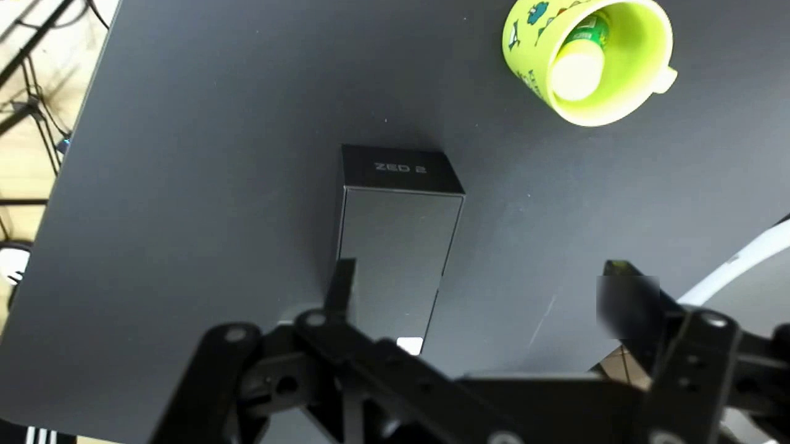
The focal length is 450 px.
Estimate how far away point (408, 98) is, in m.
0.401
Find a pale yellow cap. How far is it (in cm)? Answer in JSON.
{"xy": [577, 68], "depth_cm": 29.1}
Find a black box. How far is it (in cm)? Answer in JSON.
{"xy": [402, 192], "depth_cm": 36.2}
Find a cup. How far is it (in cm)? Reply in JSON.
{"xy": [637, 74], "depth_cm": 33.1}
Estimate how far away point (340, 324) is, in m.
0.113
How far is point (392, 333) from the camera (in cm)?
46.3
